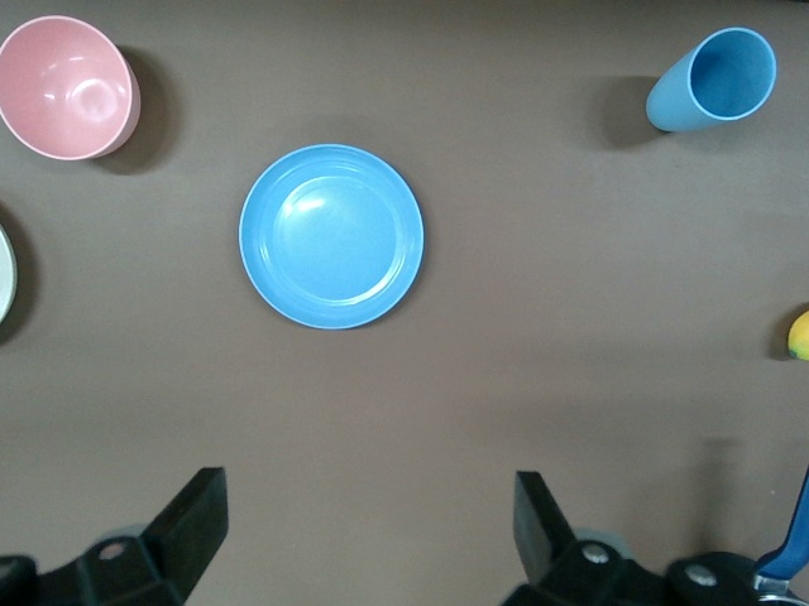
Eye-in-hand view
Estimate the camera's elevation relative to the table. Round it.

It's 56 cm up.

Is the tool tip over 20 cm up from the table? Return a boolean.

true

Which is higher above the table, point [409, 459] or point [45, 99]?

It's point [45, 99].

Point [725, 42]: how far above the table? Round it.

It's 7 cm up.

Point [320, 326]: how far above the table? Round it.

It's 2 cm up.

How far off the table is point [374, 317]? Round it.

It's 2 cm up.

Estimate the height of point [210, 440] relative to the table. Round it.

Its height is 0 cm.

